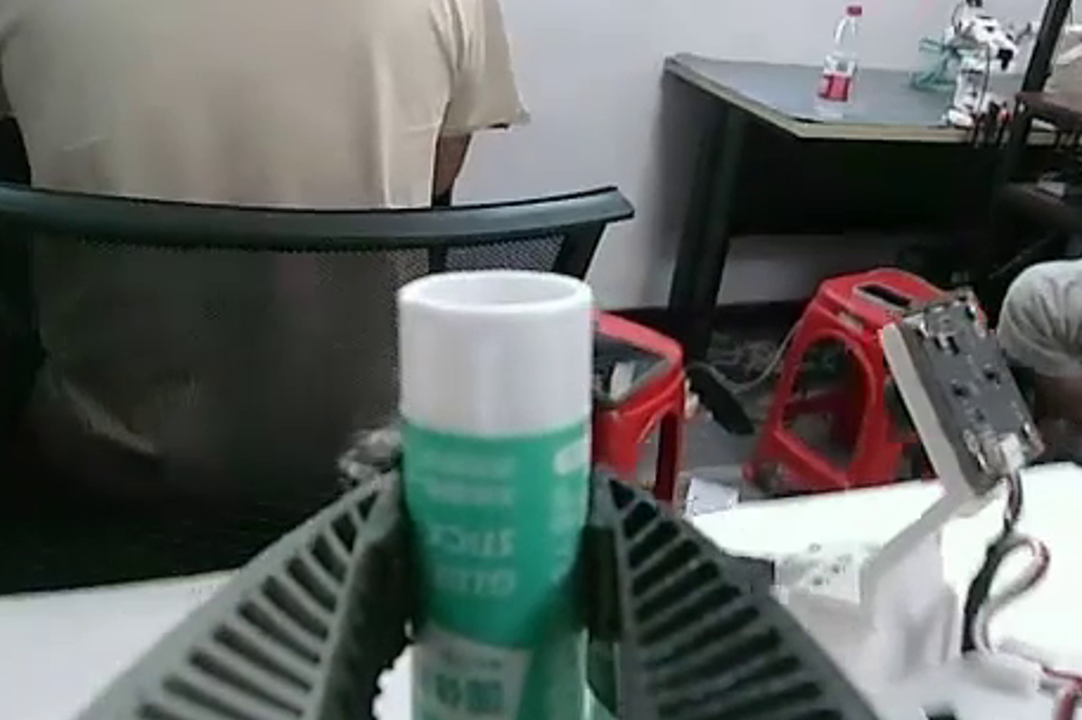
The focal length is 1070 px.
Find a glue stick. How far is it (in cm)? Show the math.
Location: (498, 436)
Edge pixels: (422, 564), (576, 564)
Span in pixels = 576 − 422 = 154 px
Actual span ≈ 1.6 cm
Depth = focal length × actual span / span in pixels = 1070 × 1.6 / 154 = 11.1 cm
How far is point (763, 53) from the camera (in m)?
2.447
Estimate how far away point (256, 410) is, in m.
0.836
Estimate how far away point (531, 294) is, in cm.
11.6
